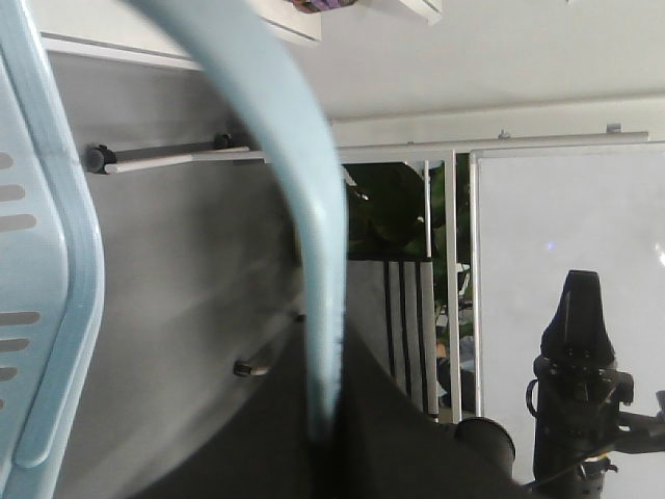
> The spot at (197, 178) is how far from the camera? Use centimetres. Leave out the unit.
145.3
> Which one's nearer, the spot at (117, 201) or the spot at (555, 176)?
spot at (555, 176)
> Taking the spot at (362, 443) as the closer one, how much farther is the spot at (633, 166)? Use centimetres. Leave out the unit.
90.3
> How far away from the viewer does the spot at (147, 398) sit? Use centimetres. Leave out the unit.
128.8
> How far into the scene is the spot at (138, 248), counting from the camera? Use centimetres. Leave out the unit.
125.4
